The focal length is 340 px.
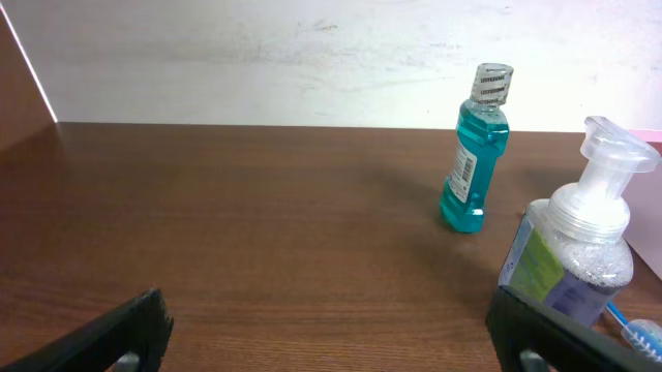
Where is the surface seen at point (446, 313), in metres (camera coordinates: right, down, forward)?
(0.100, 0.111, 0.292)

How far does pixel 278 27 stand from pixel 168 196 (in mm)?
319

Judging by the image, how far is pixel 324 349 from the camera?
0.867 feet

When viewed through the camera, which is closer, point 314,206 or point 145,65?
point 314,206

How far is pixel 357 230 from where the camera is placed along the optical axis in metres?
0.385

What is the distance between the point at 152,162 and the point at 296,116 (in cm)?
25.6

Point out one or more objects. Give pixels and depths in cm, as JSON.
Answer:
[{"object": "pump bottle", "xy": [574, 253], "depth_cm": 21.5}, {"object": "mouthwash bottle", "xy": [475, 155], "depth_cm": 32.8}]

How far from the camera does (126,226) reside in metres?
0.390

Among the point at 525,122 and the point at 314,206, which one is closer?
the point at 314,206

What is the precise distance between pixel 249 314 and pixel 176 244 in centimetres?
13.1

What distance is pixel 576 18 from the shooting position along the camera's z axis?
1.685 feet

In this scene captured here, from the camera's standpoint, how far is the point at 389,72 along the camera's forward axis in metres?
0.575

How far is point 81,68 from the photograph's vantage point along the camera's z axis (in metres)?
0.597

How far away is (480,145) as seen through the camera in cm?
31.9

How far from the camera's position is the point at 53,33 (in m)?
0.566

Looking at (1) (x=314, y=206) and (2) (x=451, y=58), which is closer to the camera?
(1) (x=314, y=206)

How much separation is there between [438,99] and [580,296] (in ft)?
1.451

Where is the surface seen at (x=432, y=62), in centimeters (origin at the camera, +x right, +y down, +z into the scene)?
(16.9, -20.9, 56.2)
